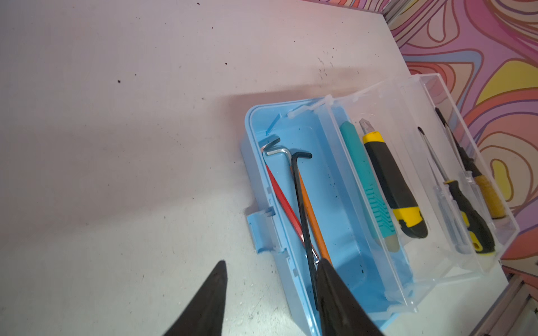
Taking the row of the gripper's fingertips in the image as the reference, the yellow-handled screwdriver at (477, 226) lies above it.
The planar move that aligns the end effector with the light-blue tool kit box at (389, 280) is 13.4 centimetres to the right and 11.4 centimetres down.
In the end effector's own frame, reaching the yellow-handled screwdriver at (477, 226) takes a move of 24.1 centimetres to the right, 7.0 centimetres down and 10.0 centimetres forward.
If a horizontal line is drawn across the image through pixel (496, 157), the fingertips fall below it.
